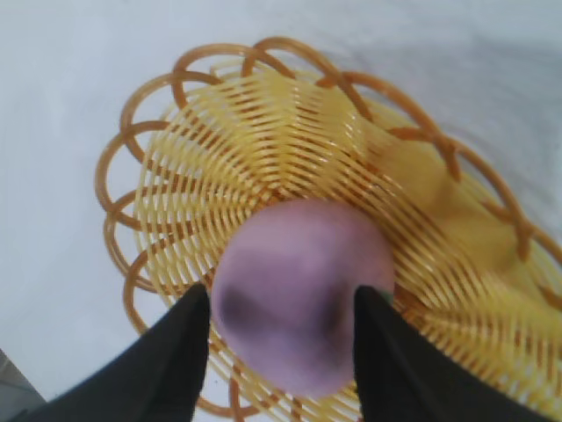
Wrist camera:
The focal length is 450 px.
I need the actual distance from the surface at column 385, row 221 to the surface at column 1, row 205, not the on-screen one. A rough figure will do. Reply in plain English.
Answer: The distance from the surface at column 385, row 221 to the surface at column 1, row 205 is 20 cm.
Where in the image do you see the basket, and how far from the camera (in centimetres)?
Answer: column 176, row 176, 17 cm
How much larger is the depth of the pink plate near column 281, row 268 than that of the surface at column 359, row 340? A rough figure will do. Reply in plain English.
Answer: No pink plate in view, so I can't say.
